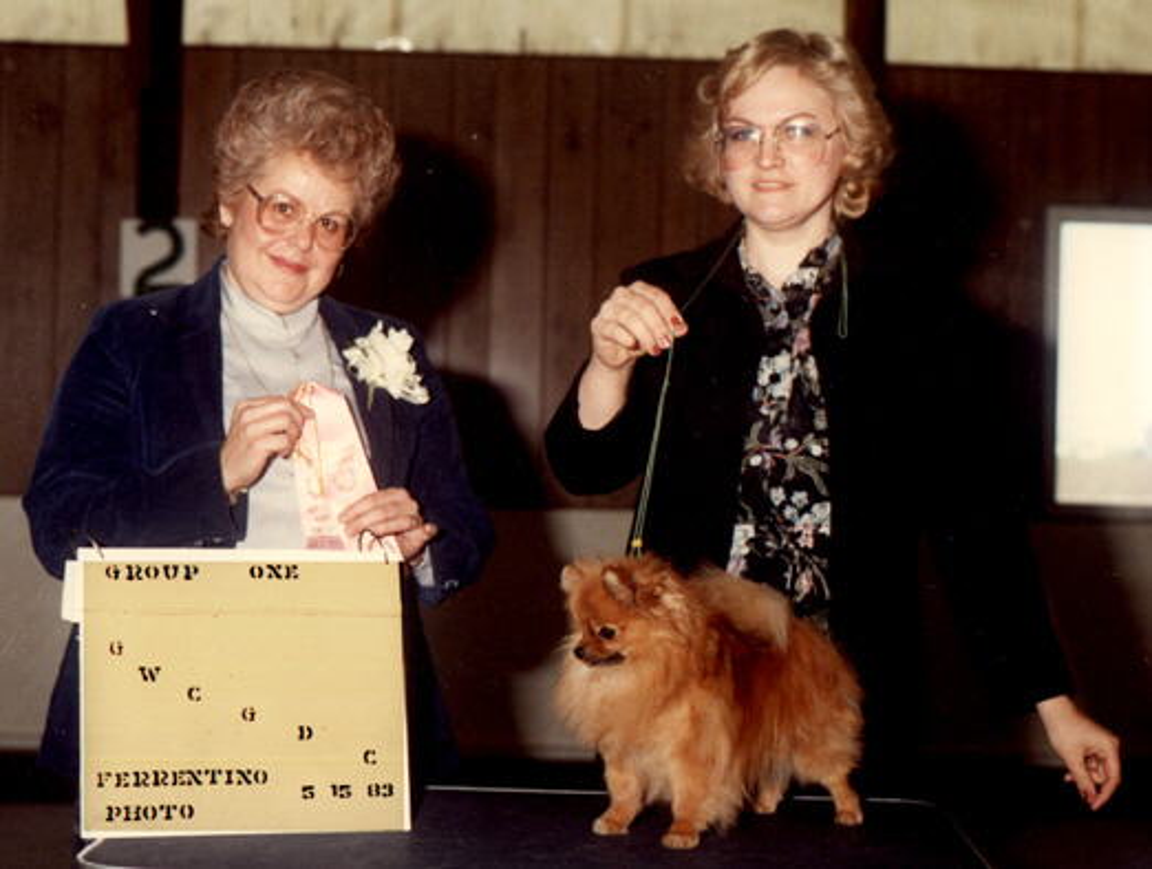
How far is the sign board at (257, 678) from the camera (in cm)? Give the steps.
Edges: (80, 695), (408, 695)
Physical span: about 32.5 cm
Apparent span = 408 - 80 = 328 px
Focal length: about 1350 px
Depth = focal length * physical span / apparent span = 1350 * 32.5 / 328 = 133.8 cm
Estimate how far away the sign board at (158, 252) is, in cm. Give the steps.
Edges: (118, 257), (199, 257)
Physical span: about 30.0 cm
Apparent span = 199 - 118 = 81 px
Depth = focal length * physical span / apparent span = 1350 * 30.0 / 81 = 500.0 cm
